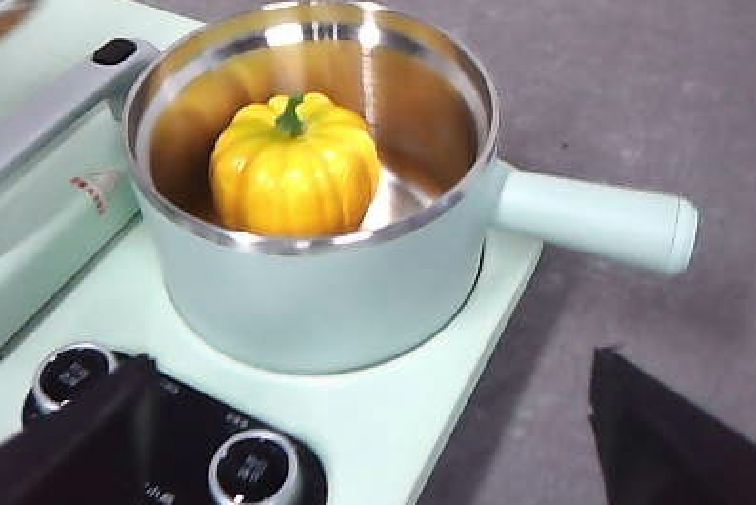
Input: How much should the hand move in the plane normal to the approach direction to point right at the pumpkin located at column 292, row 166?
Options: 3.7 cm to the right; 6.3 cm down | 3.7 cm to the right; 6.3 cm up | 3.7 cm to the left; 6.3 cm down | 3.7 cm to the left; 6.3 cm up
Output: 3.7 cm to the left; 6.3 cm down
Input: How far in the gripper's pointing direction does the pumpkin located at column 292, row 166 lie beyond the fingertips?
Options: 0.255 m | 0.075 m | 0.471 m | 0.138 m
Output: 0.255 m
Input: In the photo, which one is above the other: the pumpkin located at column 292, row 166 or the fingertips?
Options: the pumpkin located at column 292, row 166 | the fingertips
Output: the pumpkin located at column 292, row 166
